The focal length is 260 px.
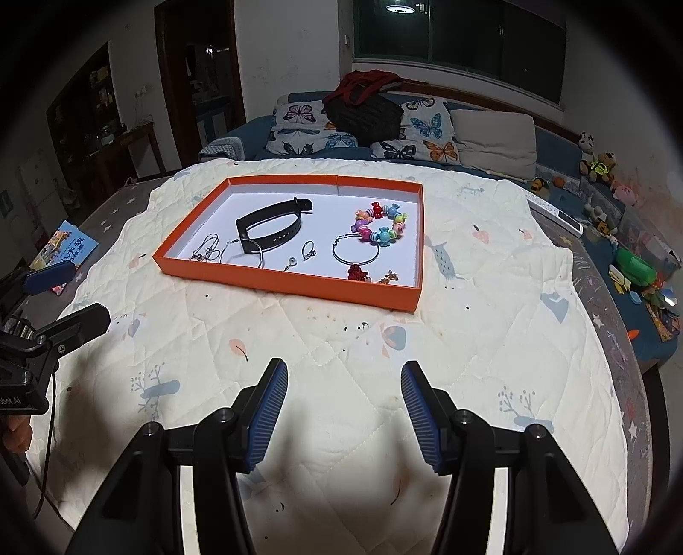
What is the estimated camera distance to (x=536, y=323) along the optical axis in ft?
0.656

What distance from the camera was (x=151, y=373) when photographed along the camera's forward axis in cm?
18.2

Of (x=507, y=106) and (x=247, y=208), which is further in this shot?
(x=507, y=106)

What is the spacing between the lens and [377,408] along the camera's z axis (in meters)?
0.164

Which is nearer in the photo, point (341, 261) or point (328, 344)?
point (328, 344)

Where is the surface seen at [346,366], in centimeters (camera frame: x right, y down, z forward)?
(0.3, 5.3, 18.6)

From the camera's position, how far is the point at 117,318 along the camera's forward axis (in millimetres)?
224

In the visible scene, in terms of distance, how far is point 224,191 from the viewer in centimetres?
35.9

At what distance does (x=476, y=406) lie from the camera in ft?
0.516

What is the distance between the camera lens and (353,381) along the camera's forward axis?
0.584ft

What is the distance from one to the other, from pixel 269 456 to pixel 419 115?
1694 mm

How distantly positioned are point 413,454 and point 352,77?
202.3cm

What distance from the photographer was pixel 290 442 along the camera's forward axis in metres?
0.150

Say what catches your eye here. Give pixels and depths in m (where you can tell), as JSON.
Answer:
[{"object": "silver chain", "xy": [207, 252]}, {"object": "coloured bead bracelet", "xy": [379, 226]}, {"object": "orange tray", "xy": [298, 287], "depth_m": 0.219}, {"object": "picture book", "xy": [64, 247]}, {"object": "black wristband", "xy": [273, 224], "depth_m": 0.308}, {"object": "red charm", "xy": [356, 272], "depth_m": 0.243}]

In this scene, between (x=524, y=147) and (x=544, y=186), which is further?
(x=524, y=147)

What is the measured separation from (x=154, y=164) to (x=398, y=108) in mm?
2441

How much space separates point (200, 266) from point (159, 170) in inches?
111.66

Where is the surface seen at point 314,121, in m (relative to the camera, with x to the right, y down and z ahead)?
(-0.177, -1.087, 1.389)
